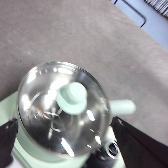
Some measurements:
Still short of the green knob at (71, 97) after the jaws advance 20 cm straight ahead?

no

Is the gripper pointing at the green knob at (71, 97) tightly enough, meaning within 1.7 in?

yes

